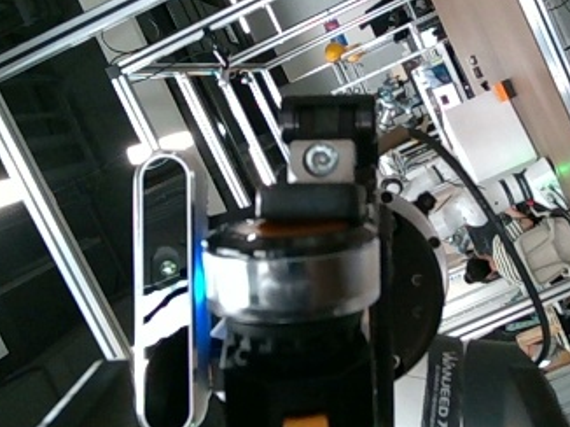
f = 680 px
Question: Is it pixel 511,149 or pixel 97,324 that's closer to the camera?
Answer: Pixel 97,324 sits closer.

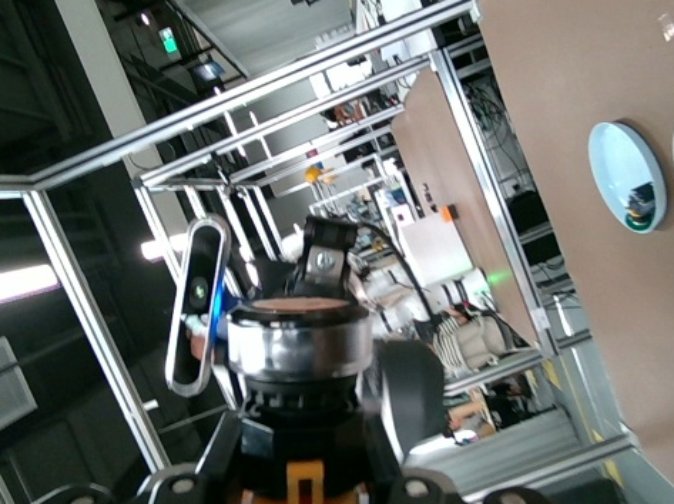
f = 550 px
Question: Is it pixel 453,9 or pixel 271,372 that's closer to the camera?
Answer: Pixel 271,372 sits closer.

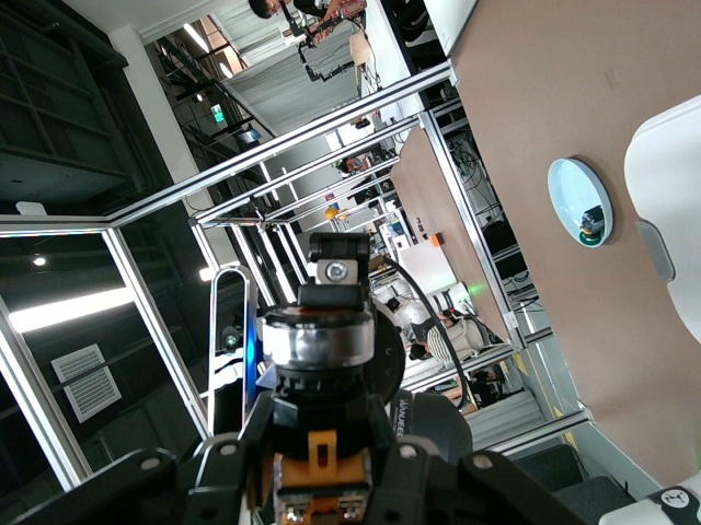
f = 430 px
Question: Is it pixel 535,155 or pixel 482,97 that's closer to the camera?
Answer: Pixel 535,155 sits closer.

